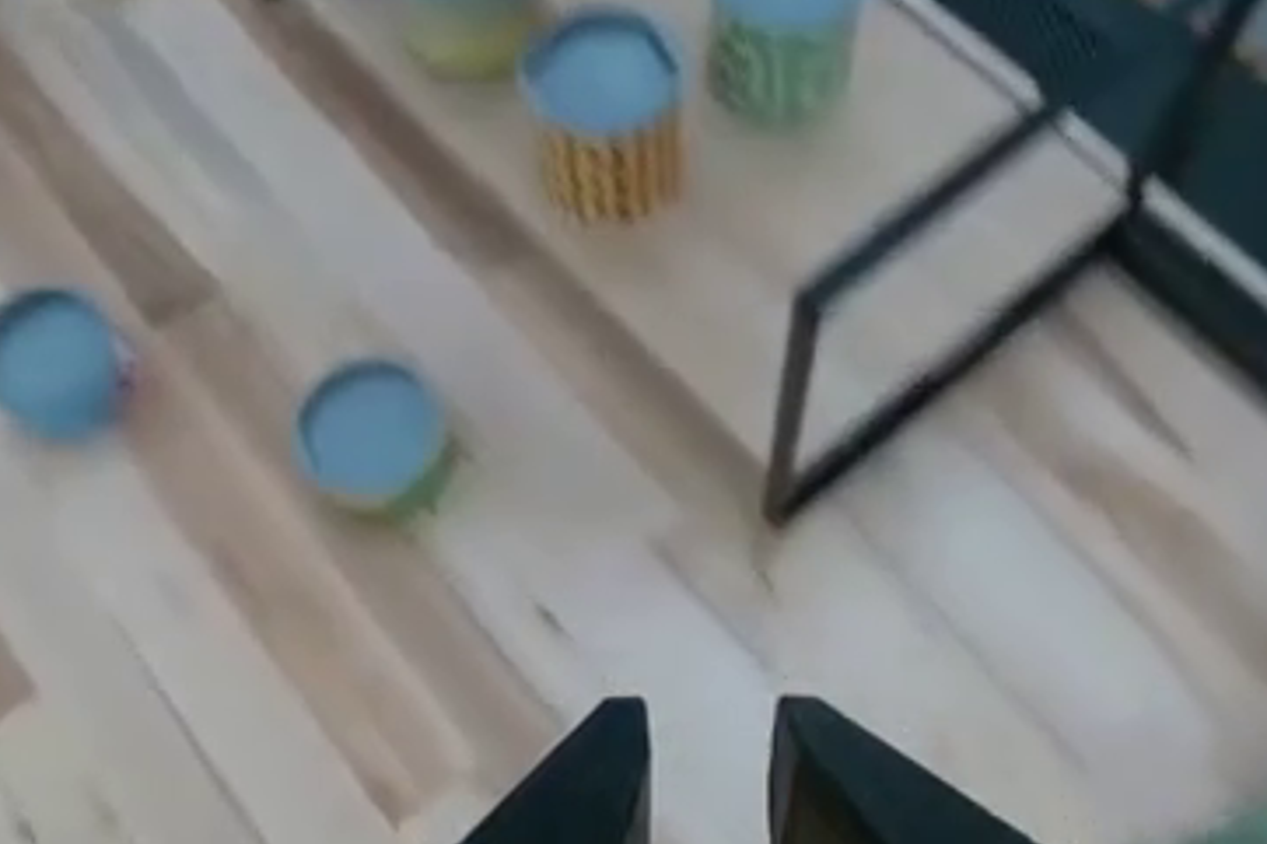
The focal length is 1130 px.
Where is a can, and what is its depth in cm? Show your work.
Pixel: (603, 82)
Opposite edges: (602, 8), (602, 222)
Apparent span = 222 − 8 = 214 px
Actual span ≈ 8.3 cm
Distance = focal length × actual span ÷ apparent span = 1130 × 8.3 ÷ 214 = 43.8 cm
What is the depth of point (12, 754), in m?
0.480
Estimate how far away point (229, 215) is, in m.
0.561
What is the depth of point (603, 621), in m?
0.480
